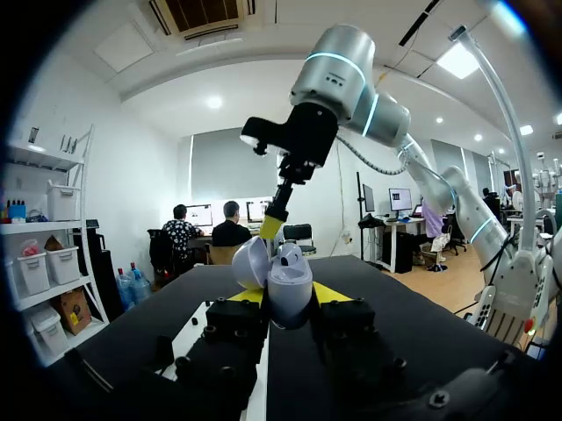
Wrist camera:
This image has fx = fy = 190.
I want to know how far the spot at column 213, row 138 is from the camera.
294 cm

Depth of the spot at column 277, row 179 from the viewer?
295 cm

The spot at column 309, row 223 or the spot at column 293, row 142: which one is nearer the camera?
The spot at column 293, row 142

